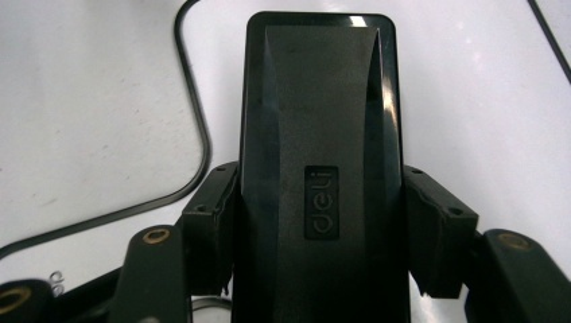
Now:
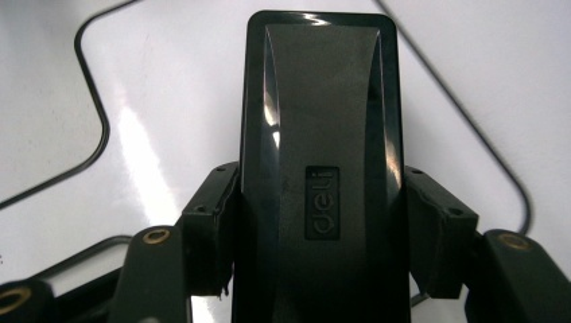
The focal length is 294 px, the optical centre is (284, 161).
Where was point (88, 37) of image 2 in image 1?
[190, 18]
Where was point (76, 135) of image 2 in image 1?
[164, 149]
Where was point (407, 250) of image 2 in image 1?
on the gripper
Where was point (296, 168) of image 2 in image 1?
moved
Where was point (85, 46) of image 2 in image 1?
[185, 30]
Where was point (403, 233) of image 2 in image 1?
on the gripper
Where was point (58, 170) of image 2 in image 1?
[139, 192]
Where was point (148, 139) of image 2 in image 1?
hidden
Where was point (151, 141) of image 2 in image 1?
hidden
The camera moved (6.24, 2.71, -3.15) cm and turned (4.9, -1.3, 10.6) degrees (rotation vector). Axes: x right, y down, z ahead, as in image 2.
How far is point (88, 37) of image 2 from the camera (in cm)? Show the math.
In image 1: (190, 18)
Lens distortion: small
With the camera's turn undone = (190, 18) rotated by (-4.9, 1.3, -10.6) degrees = (179, 67)
Shift in x = 179 - 88 = 91 px
Pixels from centre = 179 - 284 = -105 px
Depth = (focal length * move right - pixels from centre * move ahead) / shift = (294 * 6.24 - (-105) * (-3.15)) / 91 = (1834.56 - 330.75) / 91 = 1503.81 / 91 = 16.5 cm
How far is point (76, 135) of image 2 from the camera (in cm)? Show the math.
In image 1: (164, 149)
Lens distortion: small
With the camera's turn undone = (164, 149) rotated by (-4.9, 1.3, -10.6) degrees = (173, 196)
Shift in x = 173 - 76 = 97 px
Pixels from centre = 173 - 284 = -111 px
Depth = (focal length * move right - pixels from centre * move ahead) / shift = (294 * 6.24 - (-111) * (-3.15)) / 97 = (1834.56 - 349.65) / 97 = 1484.91 / 97 = 15.3 cm
